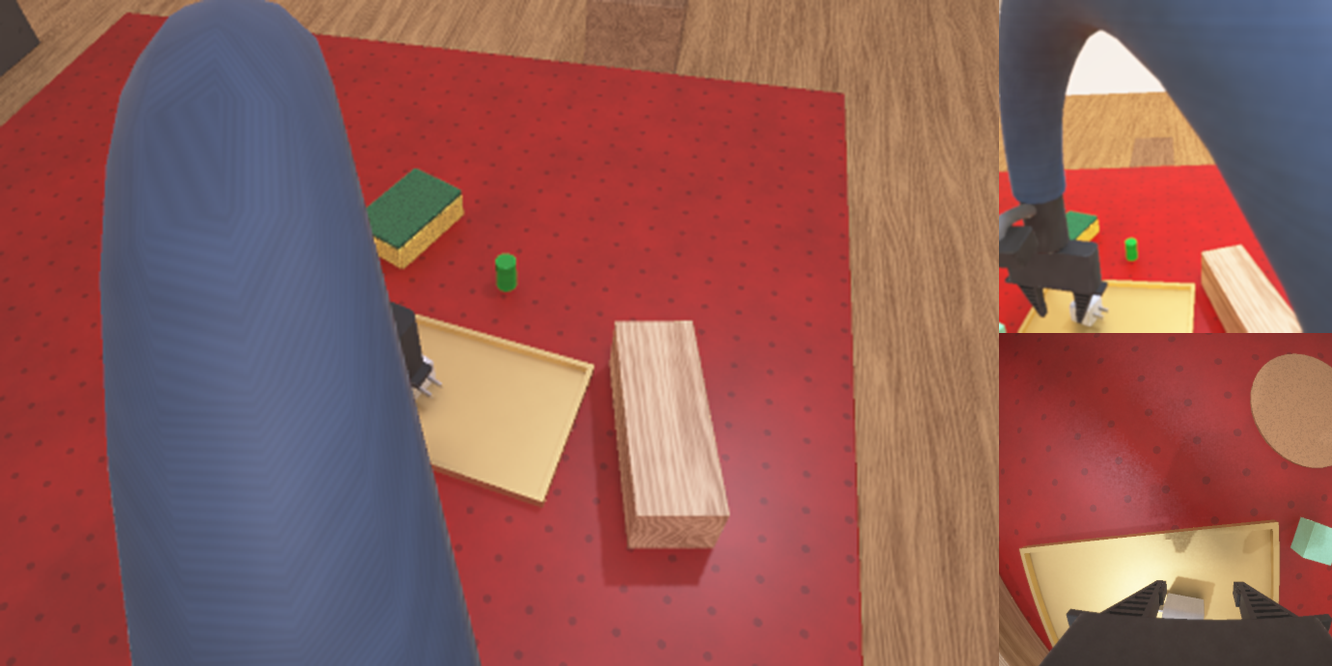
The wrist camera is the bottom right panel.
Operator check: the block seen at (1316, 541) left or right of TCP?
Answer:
right
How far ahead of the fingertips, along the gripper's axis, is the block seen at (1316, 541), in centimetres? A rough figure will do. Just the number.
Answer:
1
